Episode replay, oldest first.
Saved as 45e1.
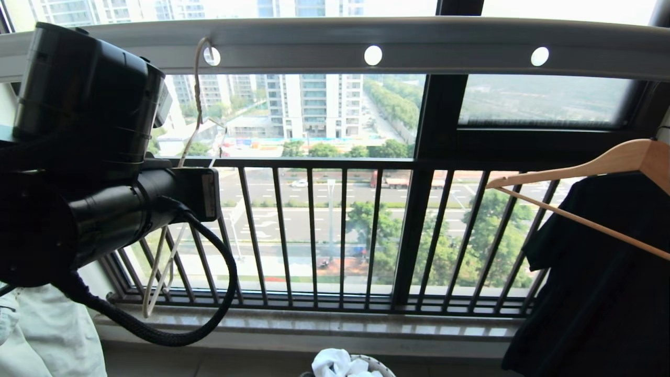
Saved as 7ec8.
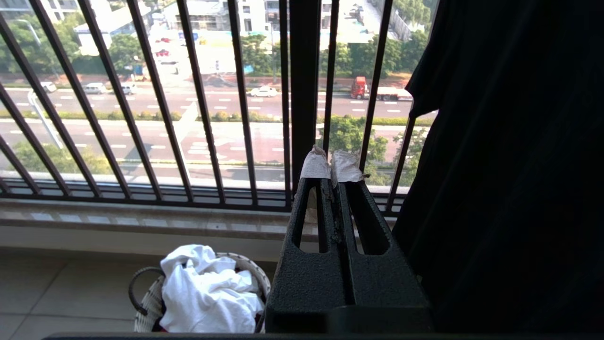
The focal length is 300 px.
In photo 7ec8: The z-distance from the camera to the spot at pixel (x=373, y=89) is 89.5 cm.
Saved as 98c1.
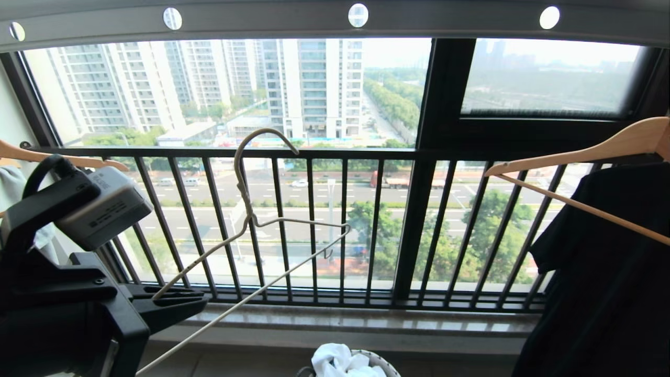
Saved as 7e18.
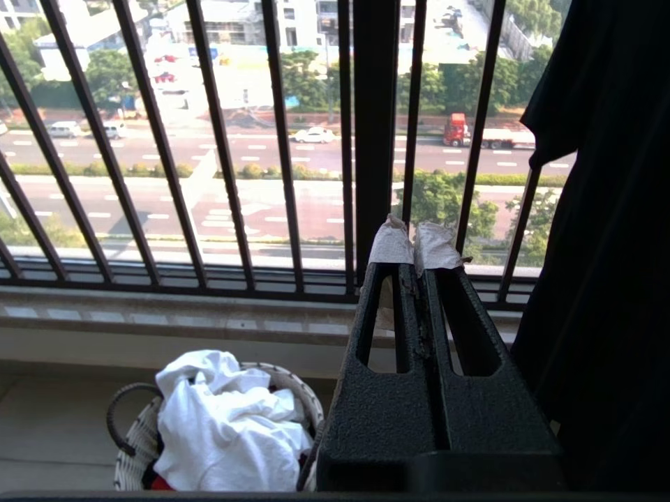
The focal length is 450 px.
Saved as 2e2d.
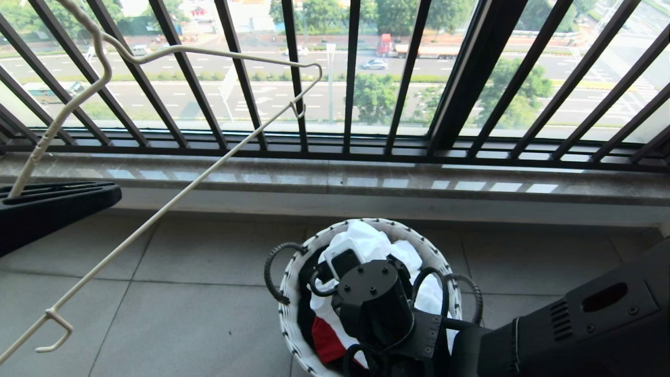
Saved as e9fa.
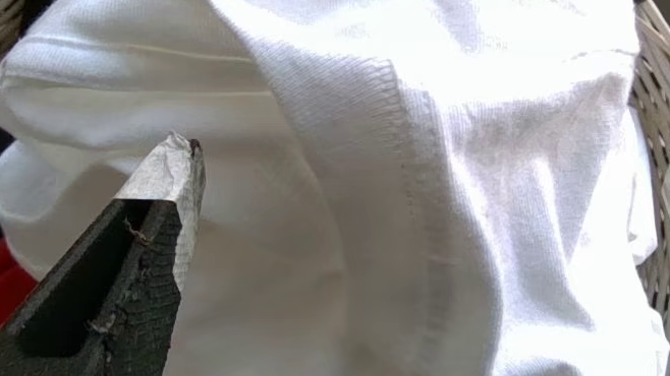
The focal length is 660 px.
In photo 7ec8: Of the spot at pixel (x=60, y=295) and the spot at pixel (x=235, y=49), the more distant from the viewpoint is the spot at pixel (x=60, y=295).
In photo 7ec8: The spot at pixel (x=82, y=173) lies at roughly 116.2 cm from the camera.
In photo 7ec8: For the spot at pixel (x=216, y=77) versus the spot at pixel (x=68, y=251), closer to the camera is the spot at pixel (x=216, y=77).
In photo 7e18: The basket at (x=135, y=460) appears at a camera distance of 92.0 cm.
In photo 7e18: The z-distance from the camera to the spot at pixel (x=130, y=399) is 136.5 cm.
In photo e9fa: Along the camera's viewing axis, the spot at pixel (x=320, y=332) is 17.6 cm out.
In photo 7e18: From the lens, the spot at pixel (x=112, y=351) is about 133.6 cm away.
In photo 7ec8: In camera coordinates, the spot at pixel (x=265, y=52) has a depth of 87.1 cm.
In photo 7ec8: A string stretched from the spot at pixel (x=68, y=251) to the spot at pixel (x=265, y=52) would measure 127.8 cm.
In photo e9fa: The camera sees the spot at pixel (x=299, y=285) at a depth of 17.7 cm.
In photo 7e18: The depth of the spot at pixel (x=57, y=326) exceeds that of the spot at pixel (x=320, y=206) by 16.9 cm.
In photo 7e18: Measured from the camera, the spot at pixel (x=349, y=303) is 118.9 cm away.
